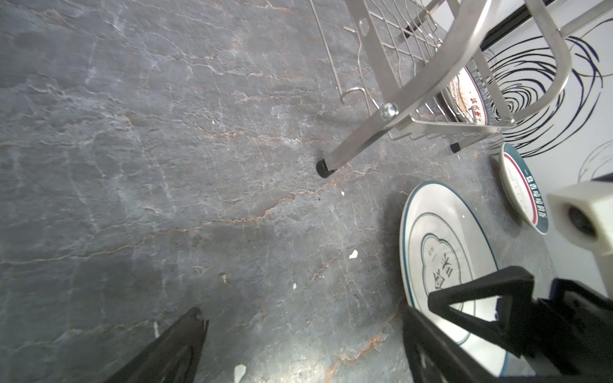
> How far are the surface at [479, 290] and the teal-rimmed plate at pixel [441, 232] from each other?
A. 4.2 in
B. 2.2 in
A.
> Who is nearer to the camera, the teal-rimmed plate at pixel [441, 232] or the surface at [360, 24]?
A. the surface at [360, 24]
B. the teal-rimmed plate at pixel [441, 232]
A.
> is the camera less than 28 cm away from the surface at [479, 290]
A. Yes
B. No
A.
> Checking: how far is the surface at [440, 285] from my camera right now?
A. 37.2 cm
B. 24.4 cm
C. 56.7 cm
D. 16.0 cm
B.
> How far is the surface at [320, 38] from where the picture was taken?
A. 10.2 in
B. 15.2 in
A.
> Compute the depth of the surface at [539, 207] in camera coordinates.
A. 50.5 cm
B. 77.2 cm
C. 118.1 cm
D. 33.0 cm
A.
